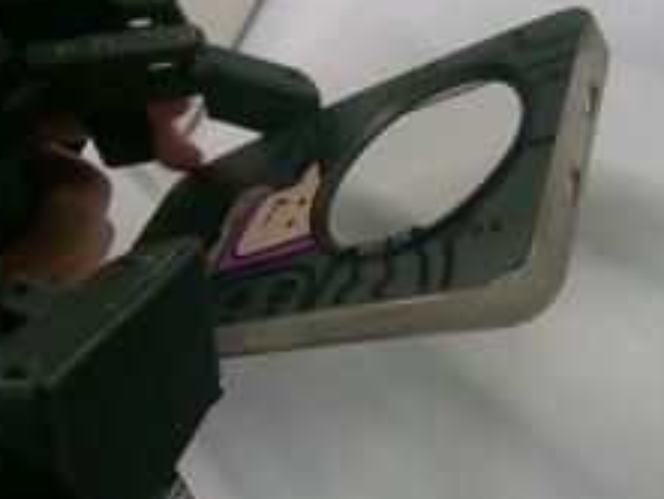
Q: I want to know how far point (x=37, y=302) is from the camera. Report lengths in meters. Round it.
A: 0.16 meters
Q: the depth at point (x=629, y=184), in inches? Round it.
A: 7 inches
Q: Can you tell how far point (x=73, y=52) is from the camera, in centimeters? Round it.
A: 20 centimeters
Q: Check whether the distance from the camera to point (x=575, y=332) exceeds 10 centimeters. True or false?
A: True
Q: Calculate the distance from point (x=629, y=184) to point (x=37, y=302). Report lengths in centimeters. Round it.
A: 15 centimeters
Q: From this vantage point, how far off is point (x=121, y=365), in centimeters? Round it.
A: 8 centimeters
